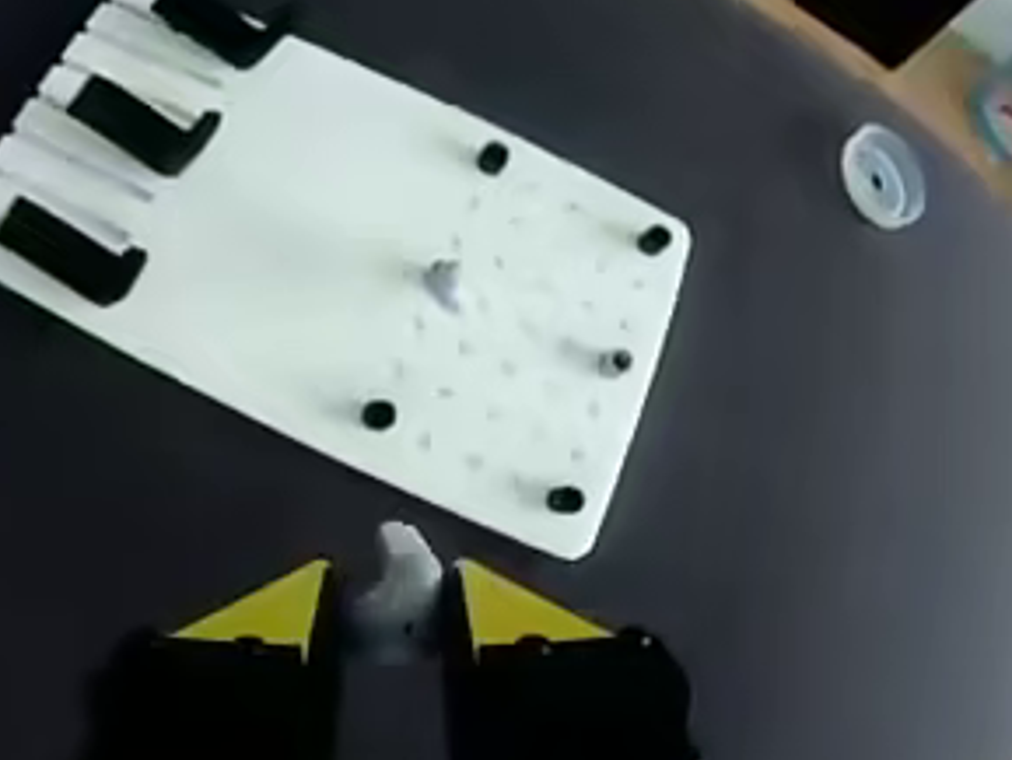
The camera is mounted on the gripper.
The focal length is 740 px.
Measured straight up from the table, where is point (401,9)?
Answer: Around 0.0 centimetres
